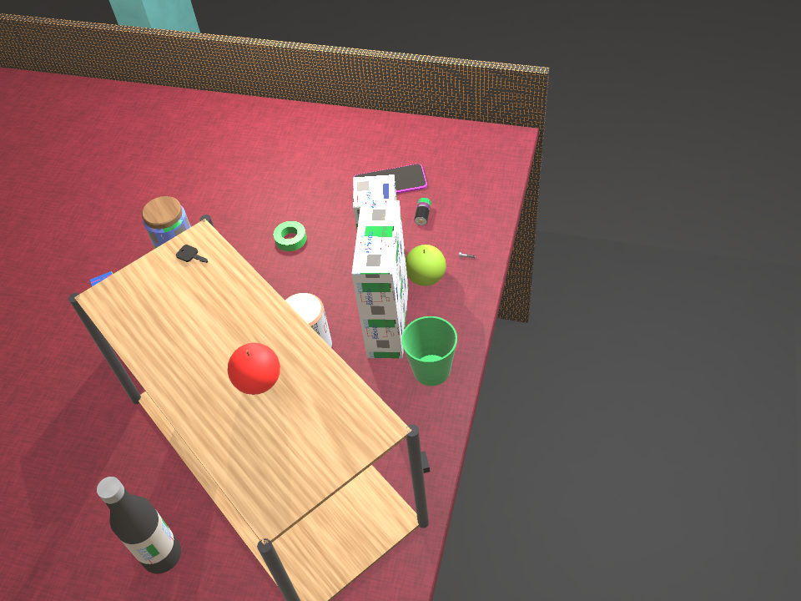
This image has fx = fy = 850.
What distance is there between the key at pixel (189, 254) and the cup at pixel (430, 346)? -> Approx. 0.43 m.
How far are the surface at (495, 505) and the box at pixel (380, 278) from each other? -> Approx. 0.93 m.
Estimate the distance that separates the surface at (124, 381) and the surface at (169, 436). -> Approx. 0.12 m.
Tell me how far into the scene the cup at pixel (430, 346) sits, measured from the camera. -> Approx. 1.44 m.
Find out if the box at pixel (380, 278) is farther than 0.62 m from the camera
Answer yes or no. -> Yes.
